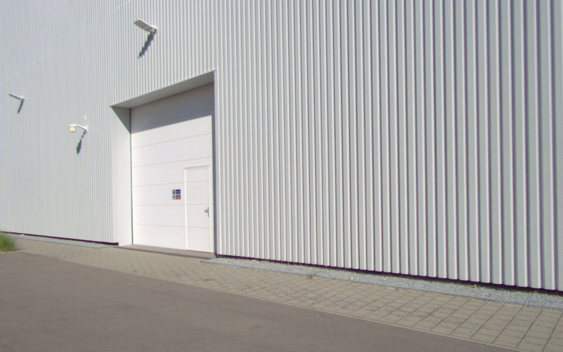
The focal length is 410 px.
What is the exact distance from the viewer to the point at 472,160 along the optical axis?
6.04 m

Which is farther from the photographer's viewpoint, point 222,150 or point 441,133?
point 222,150

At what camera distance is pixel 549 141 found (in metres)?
5.40

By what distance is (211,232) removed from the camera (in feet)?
34.6

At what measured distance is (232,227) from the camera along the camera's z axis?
910cm

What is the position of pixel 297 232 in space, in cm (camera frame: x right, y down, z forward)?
(30, 107, 796)

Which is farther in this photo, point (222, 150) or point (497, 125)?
point (222, 150)

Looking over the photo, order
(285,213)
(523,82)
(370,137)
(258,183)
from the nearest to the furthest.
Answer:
(523,82) → (370,137) → (285,213) → (258,183)

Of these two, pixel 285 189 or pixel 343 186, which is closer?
pixel 343 186

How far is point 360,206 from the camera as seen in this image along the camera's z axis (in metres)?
7.10

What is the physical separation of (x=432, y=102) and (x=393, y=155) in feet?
3.24

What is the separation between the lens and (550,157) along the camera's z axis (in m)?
5.39

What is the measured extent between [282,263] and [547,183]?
4.79 meters

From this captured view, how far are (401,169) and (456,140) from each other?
95cm

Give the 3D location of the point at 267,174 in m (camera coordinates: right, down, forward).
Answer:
(-0.29, -0.01, 8.51)

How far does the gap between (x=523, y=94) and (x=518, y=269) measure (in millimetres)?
2269

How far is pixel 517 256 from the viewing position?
5530 millimetres

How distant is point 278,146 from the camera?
8308mm

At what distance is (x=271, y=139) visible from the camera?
845 centimetres

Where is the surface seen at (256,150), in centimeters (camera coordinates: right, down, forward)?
(-55, -53, 873)

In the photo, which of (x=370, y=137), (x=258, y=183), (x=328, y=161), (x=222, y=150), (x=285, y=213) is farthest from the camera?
(x=222, y=150)

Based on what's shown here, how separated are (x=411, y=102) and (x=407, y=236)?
2063mm

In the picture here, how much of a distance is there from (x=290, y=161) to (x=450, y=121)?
3.05 m
